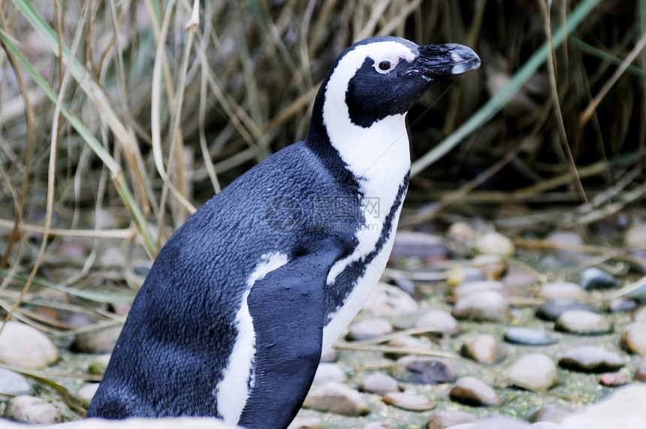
What distance separates the pebble at 590,360 from the round stone at 423,370?
a) 3.4 centimeters b) 7.4 centimeters c) 16.1 centimeters d) 35.0 centimeters
Answer: c) 16.1 centimeters
camera to the pebble at 590,360 distance pls
a) 215.8 centimeters b) 115.4 centimeters
Answer: b) 115.4 centimeters
camera to the round stone at 423,370 distance pls
a) 186.1 centimeters b) 116.6 centimeters c) 73.1 centimeters d) 45.8 centimeters
Answer: b) 116.6 centimeters
